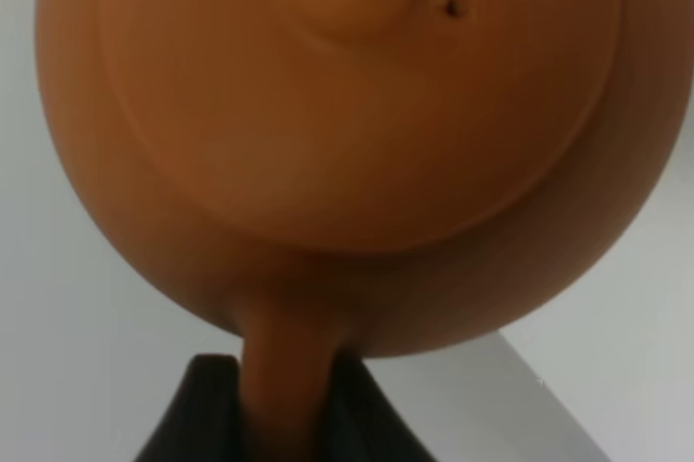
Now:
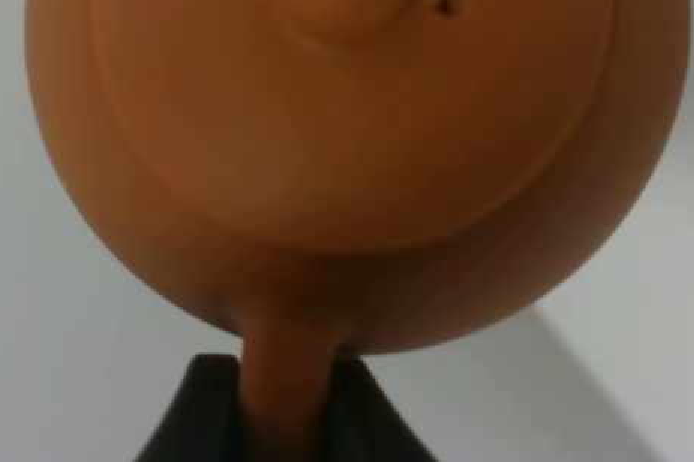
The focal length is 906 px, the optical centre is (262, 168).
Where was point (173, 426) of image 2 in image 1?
on the gripper
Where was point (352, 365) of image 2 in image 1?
on the gripper
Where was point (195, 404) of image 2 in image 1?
on the gripper
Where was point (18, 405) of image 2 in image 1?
out of view
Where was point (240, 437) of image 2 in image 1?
on the gripper
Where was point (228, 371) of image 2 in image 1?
on the gripper
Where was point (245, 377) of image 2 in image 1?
on the gripper
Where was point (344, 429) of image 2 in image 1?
on the gripper
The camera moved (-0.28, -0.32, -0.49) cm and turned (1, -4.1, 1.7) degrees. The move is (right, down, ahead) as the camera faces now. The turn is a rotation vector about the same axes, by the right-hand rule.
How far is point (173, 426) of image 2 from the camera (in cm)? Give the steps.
Same point in image 1: it moves with the camera, so can't triangulate
Depth by eye: about 9.9 cm
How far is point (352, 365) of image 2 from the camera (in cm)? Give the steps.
Same point in image 1: it moves with the camera, so can't triangulate
Depth by eye: about 11.3 cm
